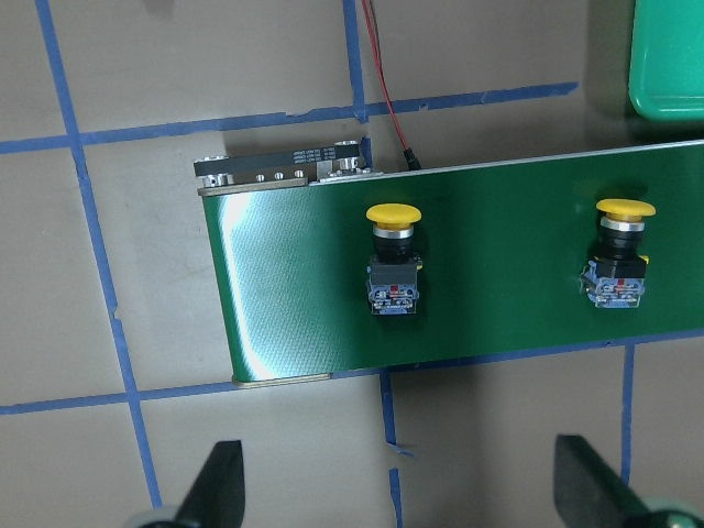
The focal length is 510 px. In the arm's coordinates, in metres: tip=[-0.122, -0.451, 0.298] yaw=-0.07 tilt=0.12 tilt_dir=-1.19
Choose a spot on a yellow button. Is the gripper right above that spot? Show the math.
Yellow button: at (394, 217)
Spot straight below the gripper: (357, 275)
Offset right in the picture ≈ 0.026 m
Offset up in the picture ≈ 0.047 m
Picture right, in the arm's axes = (cos(yaw), sin(yaw)) = (cos(-0.07), sin(-0.07)) = (0.998, -0.070)
Picture up, in the arm's axes = (-sin(yaw), cos(yaw)) = (0.070, 0.998)
Move = offset right × picture right + offset up × picture up = 0.026 × (0.998, -0.070) + 0.047 × (0.070, 0.998) = (0.029, 0.045) m
Goal = tip + move = (-0.122, -0.451) + (0.029, 0.045) = (-0.093, -0.406) m
Length of the move = √(0.029² + 0.045²) = 0.054 m
Lined up (within 0.02 m)? 0.054 ≥ 0.02, so no
